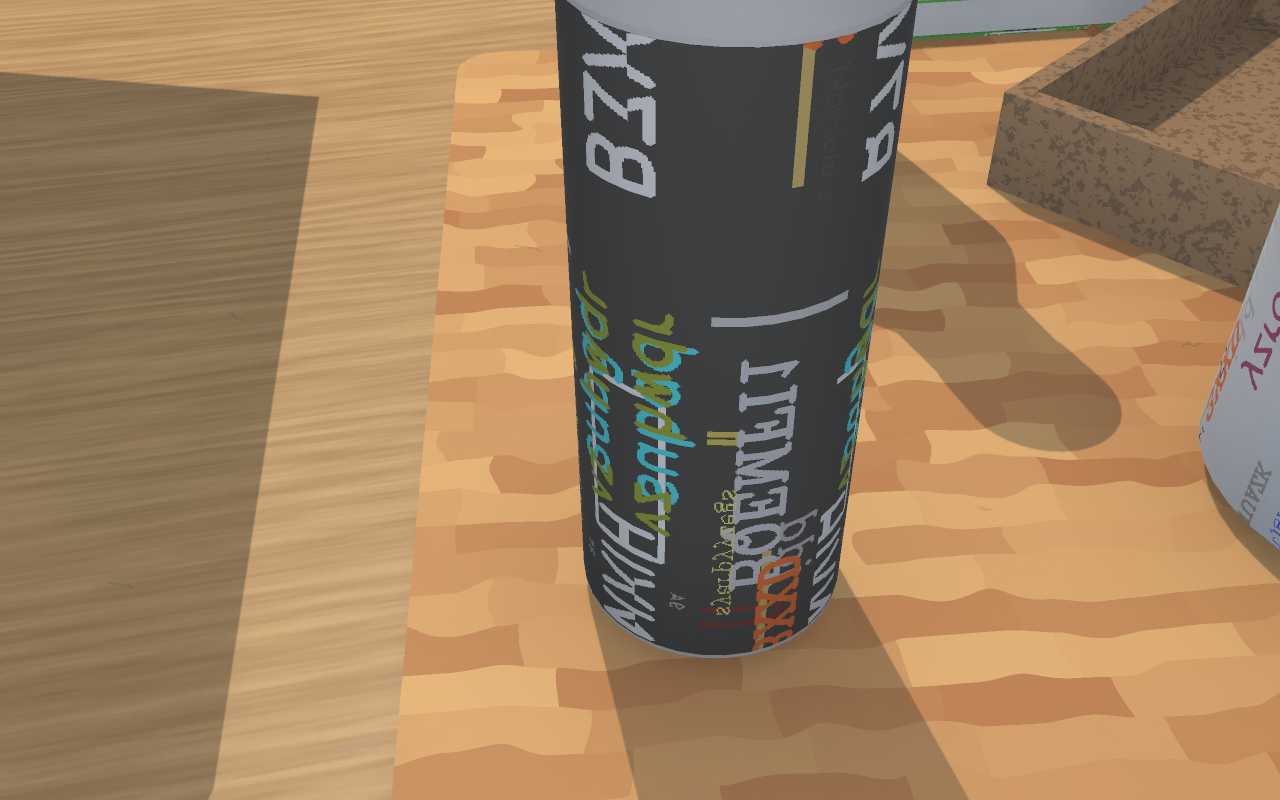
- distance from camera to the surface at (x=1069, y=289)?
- 34.5 cm
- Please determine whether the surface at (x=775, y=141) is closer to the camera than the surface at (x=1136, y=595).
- Yes
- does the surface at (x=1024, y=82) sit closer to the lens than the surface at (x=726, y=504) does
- No
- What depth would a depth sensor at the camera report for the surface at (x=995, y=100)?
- 43.1 cm
